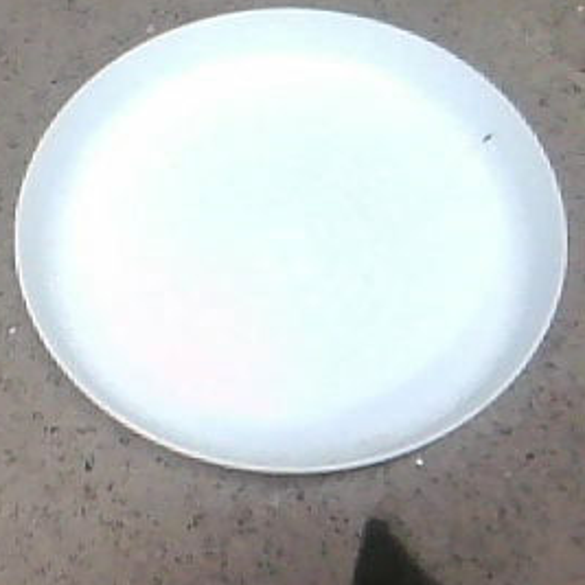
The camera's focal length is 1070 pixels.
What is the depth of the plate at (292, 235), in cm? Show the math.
True size ~ 18.3 cm
Edges: (16, 241), (564, 241)
Size in pixels = 564 - 16 = 548 px
Distance from the camera = focal length * true size / size in pixels = 1070 * 18.3 / 548 = 35.7 cm
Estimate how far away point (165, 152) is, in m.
0.40
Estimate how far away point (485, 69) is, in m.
0.41
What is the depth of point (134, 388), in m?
0.35
